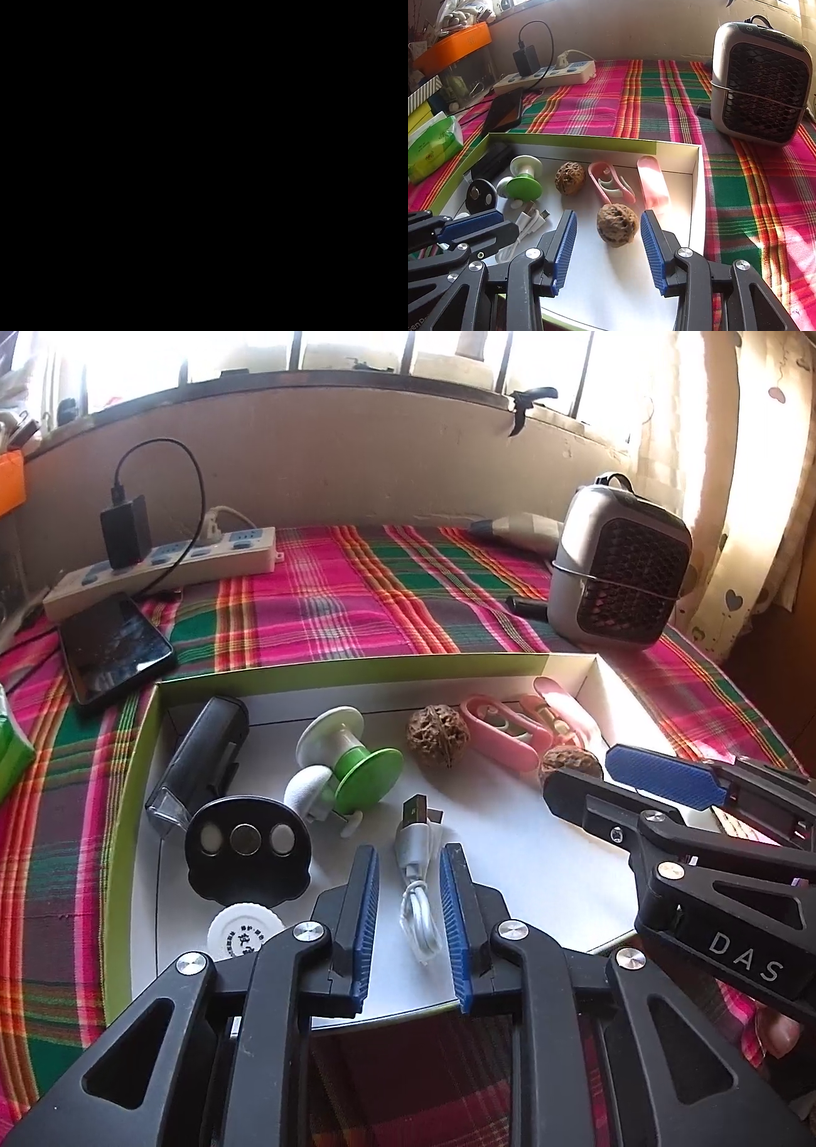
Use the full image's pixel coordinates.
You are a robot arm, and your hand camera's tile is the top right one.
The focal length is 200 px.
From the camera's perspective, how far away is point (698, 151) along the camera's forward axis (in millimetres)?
147

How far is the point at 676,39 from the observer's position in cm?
40.0

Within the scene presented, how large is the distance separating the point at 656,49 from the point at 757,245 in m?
0.472

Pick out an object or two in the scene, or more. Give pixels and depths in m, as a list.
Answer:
- walnut [617, 228]: 0.125 m
- tray [699, 175]: 0.134 m

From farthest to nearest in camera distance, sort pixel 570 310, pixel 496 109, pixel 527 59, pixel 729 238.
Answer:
1. pixel 527 59
2. pixel 496 109
3. pixel 729 238
4. pixel 570 310

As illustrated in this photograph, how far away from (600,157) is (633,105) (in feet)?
0.402

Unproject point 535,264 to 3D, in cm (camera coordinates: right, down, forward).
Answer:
(-3.2, 4.2, 7.1)

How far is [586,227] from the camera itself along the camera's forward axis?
0.504 ft

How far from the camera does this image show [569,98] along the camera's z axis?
310mm

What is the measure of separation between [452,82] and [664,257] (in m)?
0.615

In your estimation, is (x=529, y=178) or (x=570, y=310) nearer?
(x=570, y=310)

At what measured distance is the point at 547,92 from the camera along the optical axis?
14.00 inches

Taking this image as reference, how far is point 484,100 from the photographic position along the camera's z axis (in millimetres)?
411

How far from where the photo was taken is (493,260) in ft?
0.446

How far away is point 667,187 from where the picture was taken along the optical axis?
0.169m

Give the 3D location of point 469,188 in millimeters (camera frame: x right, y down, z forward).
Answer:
(-151, 25, 170)

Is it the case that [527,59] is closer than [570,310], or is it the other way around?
[570,310]

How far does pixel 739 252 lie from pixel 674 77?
12.72 inches
